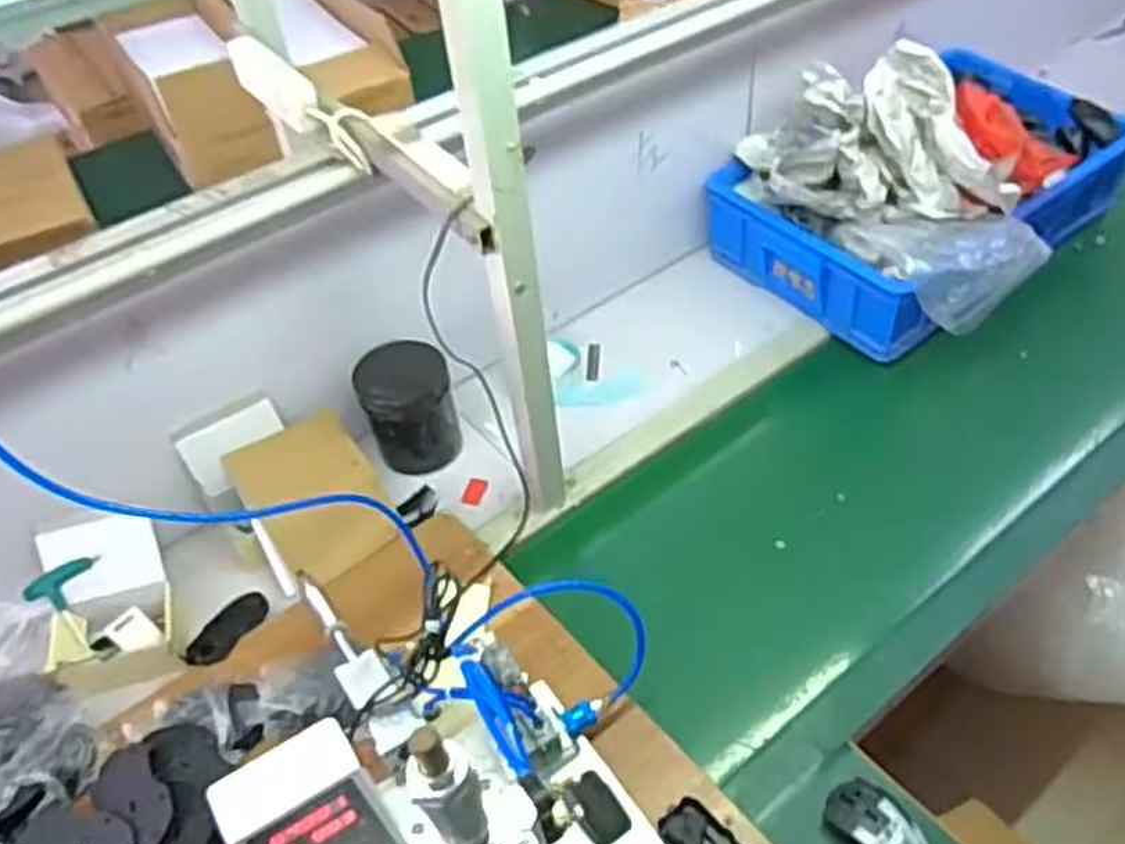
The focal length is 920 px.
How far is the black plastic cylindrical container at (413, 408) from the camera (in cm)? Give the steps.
Edges: (386, 342), (439, 470)
Real span: about 18.2 cm
Apparent span = sqrt((439 - 386)^2 + (470 - 342)^2) = 139 px
Distance = focal length * real span / apparent span = 920 * 18.2 / 139 = 120.5 cm
